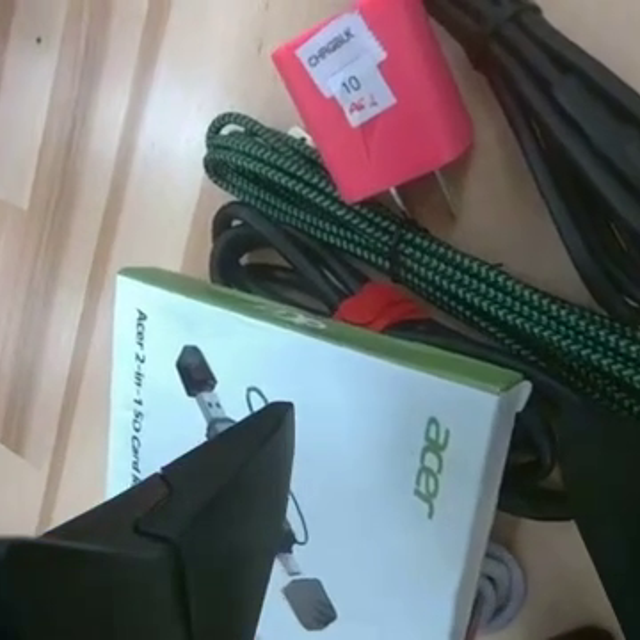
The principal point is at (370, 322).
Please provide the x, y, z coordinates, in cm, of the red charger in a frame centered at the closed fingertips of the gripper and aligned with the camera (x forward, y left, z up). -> [1.5, 1.2, 7.3]
